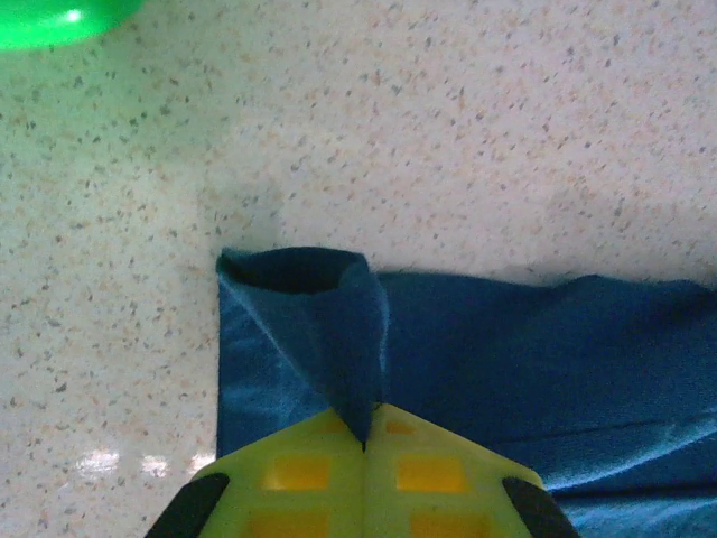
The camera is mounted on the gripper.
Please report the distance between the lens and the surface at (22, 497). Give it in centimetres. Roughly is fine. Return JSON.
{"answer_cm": 17}
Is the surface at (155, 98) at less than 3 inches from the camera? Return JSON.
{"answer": false}
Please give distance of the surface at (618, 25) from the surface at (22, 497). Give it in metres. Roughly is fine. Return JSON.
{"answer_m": 0.33}
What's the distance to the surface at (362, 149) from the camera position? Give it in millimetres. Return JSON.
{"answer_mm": 187}
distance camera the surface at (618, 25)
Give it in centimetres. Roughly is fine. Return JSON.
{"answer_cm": 21}
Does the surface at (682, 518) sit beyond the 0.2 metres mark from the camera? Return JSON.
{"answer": true}
